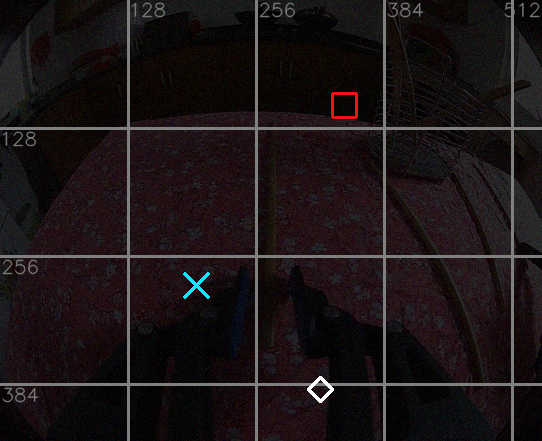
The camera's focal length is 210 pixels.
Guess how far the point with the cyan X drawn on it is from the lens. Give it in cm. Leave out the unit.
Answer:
12.1
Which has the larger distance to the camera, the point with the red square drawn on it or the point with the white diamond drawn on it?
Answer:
point with the red square drawn on it
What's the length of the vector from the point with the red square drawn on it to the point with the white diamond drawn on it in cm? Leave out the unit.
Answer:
144.8
